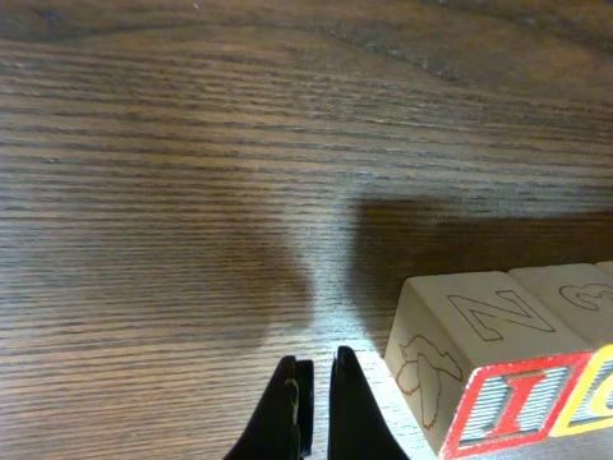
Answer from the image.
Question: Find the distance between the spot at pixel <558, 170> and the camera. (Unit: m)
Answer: 0.101 m

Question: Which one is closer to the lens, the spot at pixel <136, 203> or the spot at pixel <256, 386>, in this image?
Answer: the spot at pixel <136, 203>

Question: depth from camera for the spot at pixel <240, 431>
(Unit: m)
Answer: 0.116 m

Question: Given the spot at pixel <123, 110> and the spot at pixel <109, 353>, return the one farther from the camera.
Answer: the spot at pixel <109, 353>

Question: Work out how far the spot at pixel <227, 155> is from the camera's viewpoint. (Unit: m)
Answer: 0.079 m

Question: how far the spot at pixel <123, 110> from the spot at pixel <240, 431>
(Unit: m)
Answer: 0.091 m

